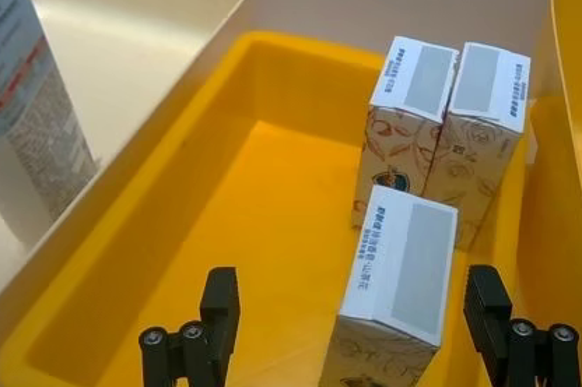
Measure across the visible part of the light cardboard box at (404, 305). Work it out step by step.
Real span: about 3.3 cm
Opposite edges: (347, 289), (443, 316)
Apparent span = sqrt((443 - 347)^2 + (316 - 289)^2) = 100 px
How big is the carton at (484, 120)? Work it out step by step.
Real span: about 8.7 cm
Opposite edges: (458, 211), (505, 50)
Apparent span = sqrt((505 - 458)^2 + (211 - 50)^2) = 168 px
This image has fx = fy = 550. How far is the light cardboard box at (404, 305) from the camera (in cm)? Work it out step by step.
Depth = focal length * real span / apparent span = 550 * 3.3 / 100 = 18.1 cm
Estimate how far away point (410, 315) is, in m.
0.183
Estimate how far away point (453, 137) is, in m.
0.262
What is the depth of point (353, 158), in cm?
36.7
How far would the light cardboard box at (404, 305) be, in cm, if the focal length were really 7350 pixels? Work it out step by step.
Depth = focal length * real span / apparent span = 7350 * 3.3 / 100 = 242.6 cm
